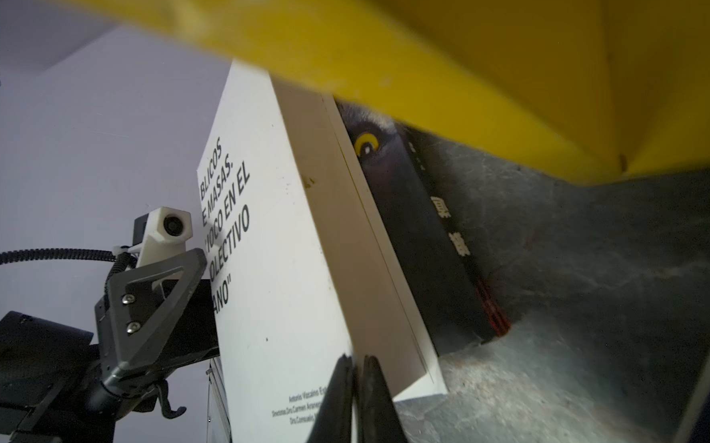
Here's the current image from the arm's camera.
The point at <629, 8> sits 77 millimetres from the camera.
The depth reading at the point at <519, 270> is 112 millimetres.
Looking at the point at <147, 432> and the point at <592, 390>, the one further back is the point at <147, 432>.
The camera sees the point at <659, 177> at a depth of 81 millimetres.
